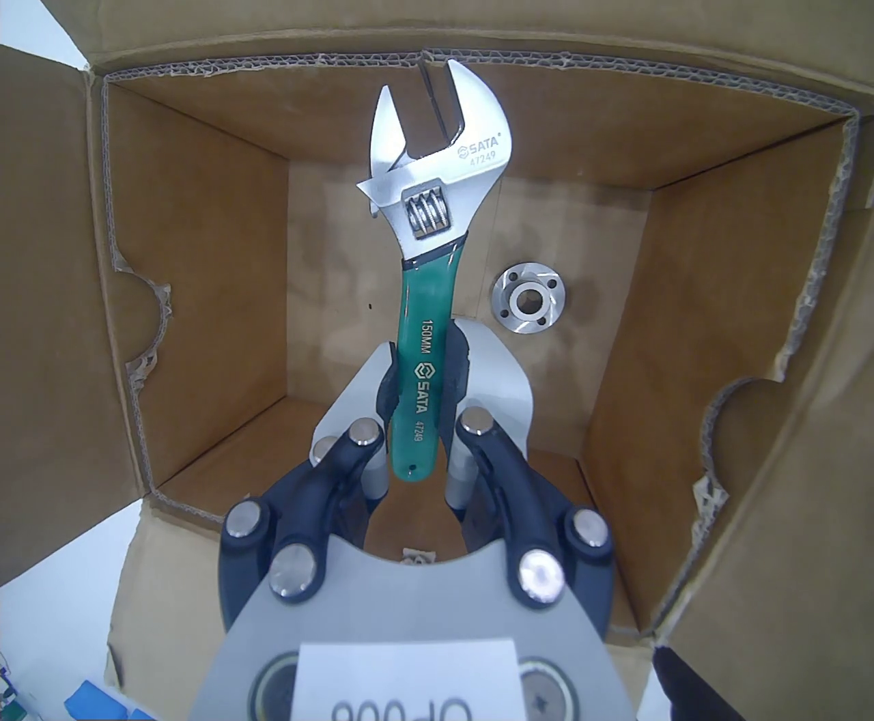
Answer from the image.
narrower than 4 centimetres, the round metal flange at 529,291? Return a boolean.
False
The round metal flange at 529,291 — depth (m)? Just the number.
0.267
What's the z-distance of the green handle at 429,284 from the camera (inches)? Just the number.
4.5
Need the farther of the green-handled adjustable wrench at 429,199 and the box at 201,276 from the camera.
box
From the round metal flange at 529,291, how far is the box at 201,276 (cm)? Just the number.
23.9
